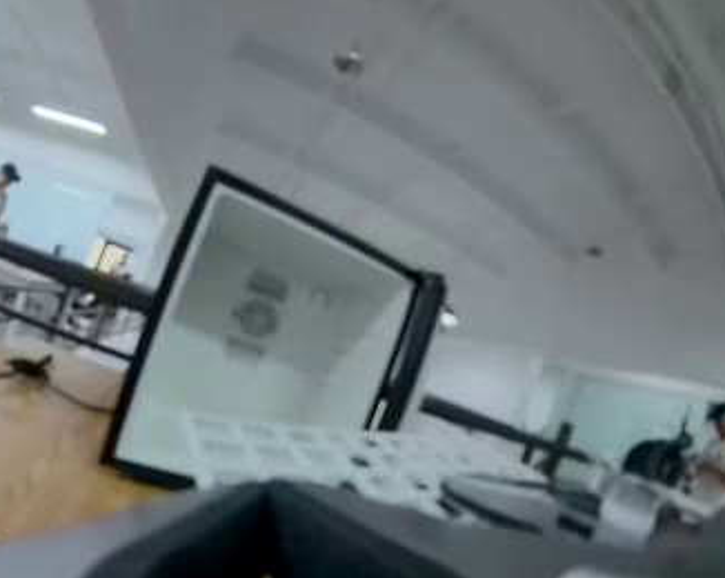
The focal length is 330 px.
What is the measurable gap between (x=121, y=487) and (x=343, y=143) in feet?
12.139

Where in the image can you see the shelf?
(336, 456)

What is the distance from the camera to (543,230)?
4.203 metres

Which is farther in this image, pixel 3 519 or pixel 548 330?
pixel 548 330

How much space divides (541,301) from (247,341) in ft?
16.358

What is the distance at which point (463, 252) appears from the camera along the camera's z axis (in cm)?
475.8

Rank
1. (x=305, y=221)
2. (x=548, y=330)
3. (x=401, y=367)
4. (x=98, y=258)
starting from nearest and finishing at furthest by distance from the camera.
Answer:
(x=305, y=221) → (x=401, y=367) → (x=98, y=258) → (x=548, y=330)

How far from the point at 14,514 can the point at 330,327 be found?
0.632 m

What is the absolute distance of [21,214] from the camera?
2.732 m

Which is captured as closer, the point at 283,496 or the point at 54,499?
the point at 283,496

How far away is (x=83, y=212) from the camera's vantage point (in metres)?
3.181

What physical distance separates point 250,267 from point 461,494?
0.547 metres

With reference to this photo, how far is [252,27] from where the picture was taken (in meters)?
2.251

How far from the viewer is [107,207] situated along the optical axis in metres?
3.365

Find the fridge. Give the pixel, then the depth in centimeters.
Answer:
(270, 332), 65.6 centimeters

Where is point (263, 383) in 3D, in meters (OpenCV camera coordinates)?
(-0.197, 0.195, 0.646)

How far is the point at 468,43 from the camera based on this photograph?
7.509 feet

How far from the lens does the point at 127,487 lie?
33.7 centimetres

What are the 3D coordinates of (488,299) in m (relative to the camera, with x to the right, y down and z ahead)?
(1.739, 0.123, 4.746)
